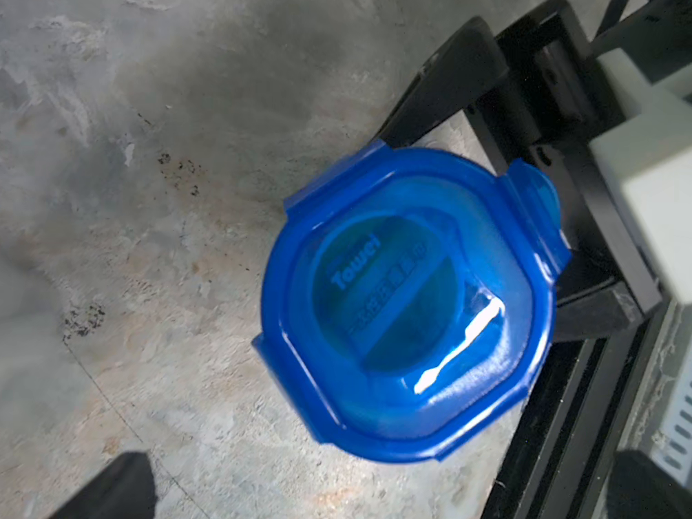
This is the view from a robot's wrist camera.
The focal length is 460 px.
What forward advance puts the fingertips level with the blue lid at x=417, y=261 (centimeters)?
roughly 5.5 cm
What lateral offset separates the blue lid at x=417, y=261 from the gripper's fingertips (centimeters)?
right by 1.2 cm
